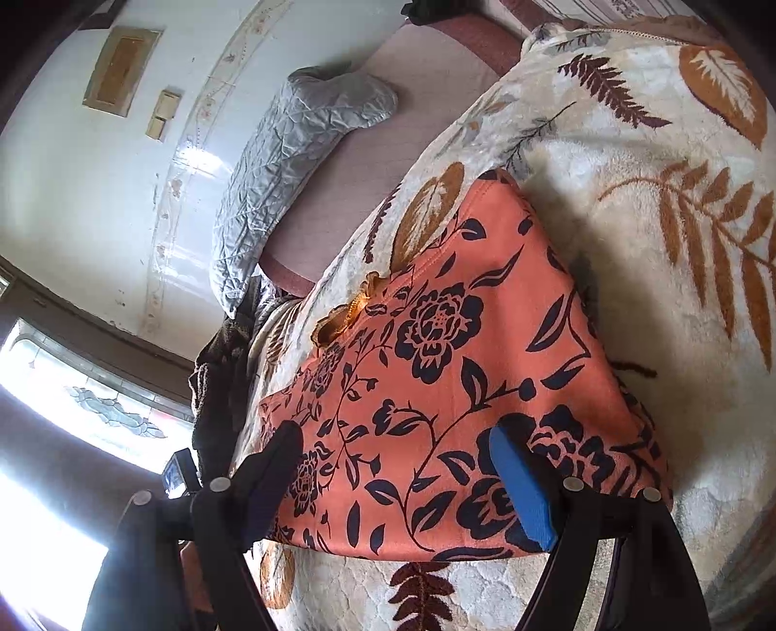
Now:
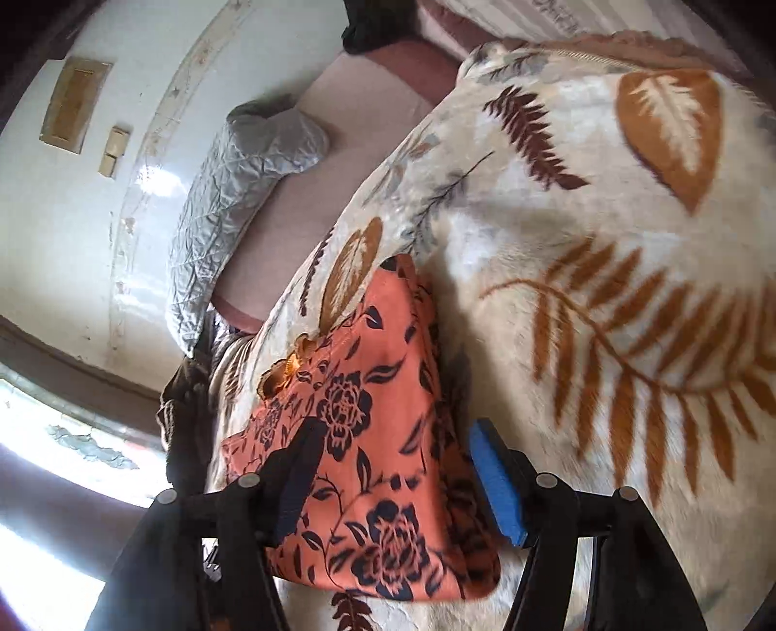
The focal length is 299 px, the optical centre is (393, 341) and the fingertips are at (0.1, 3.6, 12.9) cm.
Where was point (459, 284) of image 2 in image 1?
[569, 195]
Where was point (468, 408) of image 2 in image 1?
[598, 308]
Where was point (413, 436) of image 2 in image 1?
[549, 326]
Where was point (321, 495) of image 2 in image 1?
[401, 429]
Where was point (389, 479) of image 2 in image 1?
[515, 386]
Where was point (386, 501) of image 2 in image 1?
[512, 415]
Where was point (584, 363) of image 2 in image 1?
[711, 249]
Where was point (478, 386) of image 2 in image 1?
[606, 284]
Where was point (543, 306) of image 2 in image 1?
[665, 199]
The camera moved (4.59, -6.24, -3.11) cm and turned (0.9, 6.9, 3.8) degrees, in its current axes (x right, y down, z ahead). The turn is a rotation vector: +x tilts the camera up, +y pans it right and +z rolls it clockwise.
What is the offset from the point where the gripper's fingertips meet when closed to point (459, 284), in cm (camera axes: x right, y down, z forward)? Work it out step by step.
Same point in image 1: (569, 195)
Lens distortion: too large to triangulate
Depth by eye ~ 20.3 cm
Right of the camera ~ 4.6 cm
Down from the camera ~ -4.0 cm
Offset = (right, down, depth) - fingertips = (4.6, -4.0, 20.3) - (0.1, 3.6, 12.9) = (4.5, -7.6, 7.4) cm
Would the fingertips close on that exact spot? no
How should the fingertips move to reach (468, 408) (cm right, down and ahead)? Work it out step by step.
Same point in image 1: (598, 308)
Lens distortion: too large to triangulate
Depth by eye ~ 17.3 cm
Right of the camera ~ 4.5 cm
Down from the camera ~ 4.1 cm
Offset = (right, down, depth) - fingertips = (4.5, 4.1, 17.3) - (0.1, 3.6, 12.9) = (4.4, 0.5, 4.4) cm
Would the fingertips close on that exact spot? no
